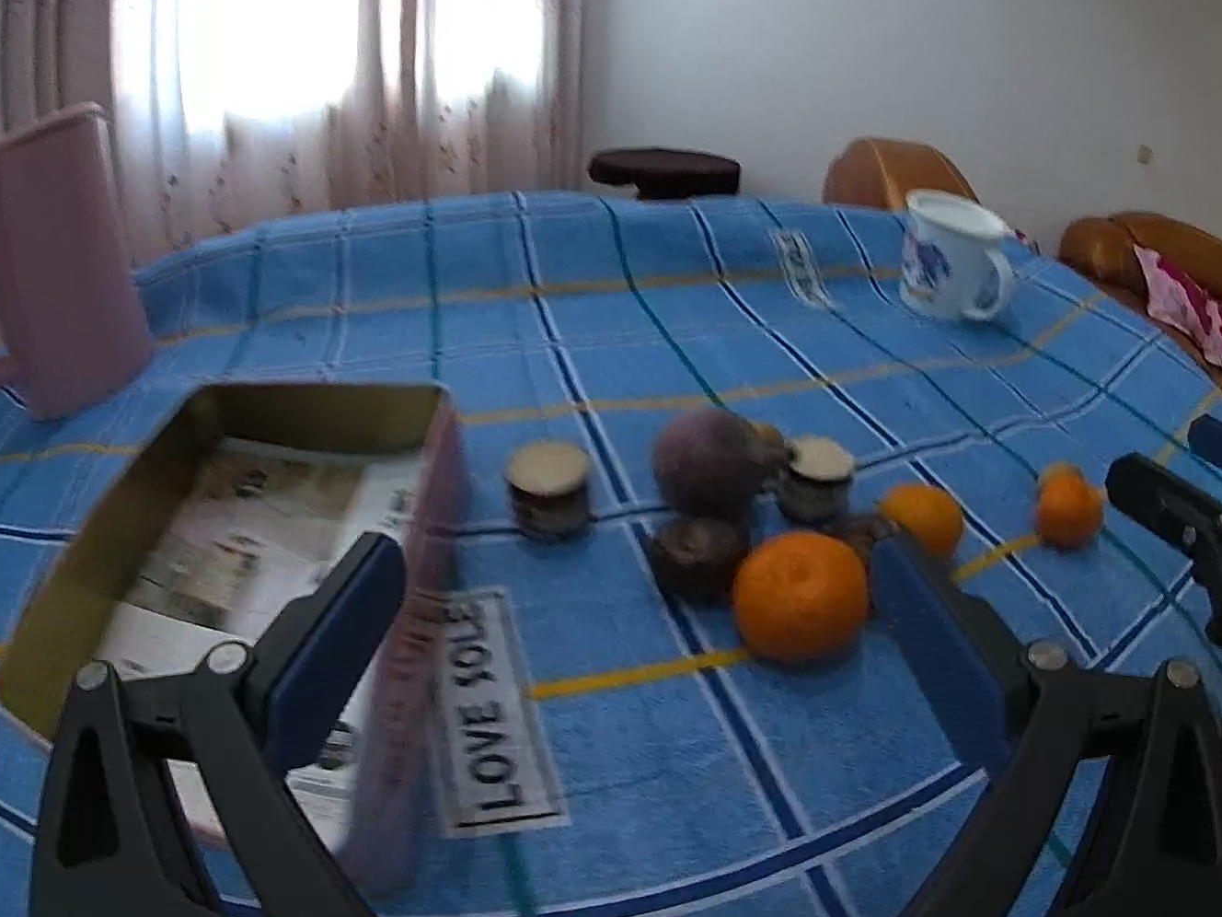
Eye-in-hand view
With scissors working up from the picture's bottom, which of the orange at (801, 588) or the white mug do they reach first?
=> the orange
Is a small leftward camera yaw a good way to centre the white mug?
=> no
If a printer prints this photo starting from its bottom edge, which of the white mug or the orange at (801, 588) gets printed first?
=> the orange
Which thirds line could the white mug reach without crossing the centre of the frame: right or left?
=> right
